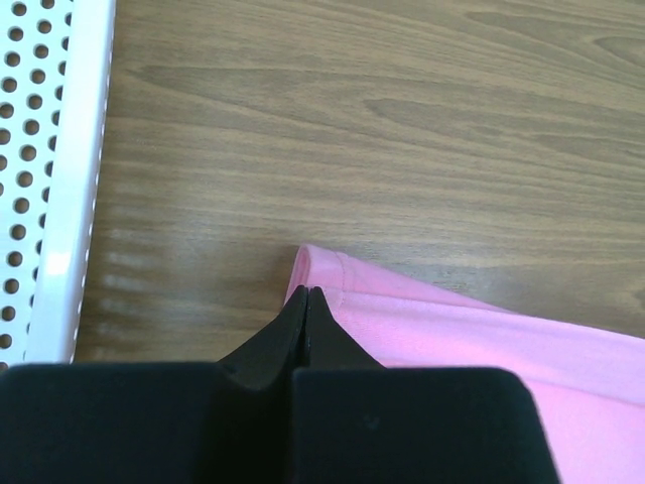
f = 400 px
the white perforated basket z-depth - 18.0 cm
